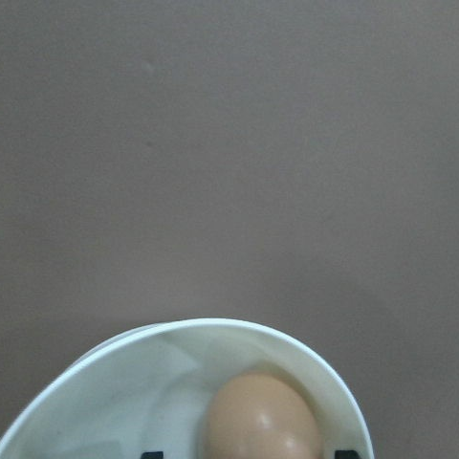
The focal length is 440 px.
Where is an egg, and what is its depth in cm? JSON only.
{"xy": [261, 417], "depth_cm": 15.0}
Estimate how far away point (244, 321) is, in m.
0.178
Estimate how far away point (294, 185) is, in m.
0.185
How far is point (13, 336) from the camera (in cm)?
15.3
